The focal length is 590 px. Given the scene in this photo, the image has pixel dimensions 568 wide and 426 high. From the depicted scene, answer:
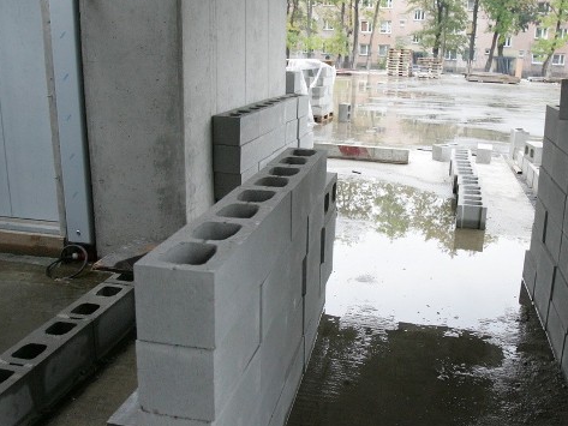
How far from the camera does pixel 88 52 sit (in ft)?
17.7

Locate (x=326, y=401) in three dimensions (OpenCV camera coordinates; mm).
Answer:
(264, 1160, 3682)

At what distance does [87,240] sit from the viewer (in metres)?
5.83

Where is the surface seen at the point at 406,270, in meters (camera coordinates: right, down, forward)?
(1.22, 0.57, 5.82)

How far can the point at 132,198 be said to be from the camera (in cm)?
562

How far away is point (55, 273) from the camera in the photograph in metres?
5.66

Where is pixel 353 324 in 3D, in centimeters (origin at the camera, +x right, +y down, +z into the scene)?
(55, 88, 469)

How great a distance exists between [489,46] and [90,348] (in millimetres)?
51188

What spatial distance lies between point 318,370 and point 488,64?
145 ft

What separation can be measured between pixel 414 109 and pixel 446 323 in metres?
17.1

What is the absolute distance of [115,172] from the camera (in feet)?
18.4

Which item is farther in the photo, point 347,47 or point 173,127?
point 347,47

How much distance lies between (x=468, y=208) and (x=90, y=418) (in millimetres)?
5054

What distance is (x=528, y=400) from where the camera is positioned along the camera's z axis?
3.66 m

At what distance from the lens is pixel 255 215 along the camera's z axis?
2.70m

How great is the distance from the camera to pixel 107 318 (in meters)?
4.31

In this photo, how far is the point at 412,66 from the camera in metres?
45.1

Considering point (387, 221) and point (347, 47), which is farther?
point (347, 47)

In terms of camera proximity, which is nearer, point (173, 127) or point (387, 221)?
point (173, 127)

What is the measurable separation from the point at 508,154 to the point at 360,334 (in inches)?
371

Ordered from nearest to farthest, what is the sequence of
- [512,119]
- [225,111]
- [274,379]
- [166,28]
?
[274,379]
[166,28]
[225,111]
[512,119]

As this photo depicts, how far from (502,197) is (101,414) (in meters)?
6.89

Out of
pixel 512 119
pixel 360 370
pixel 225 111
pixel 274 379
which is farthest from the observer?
pixel 512 119
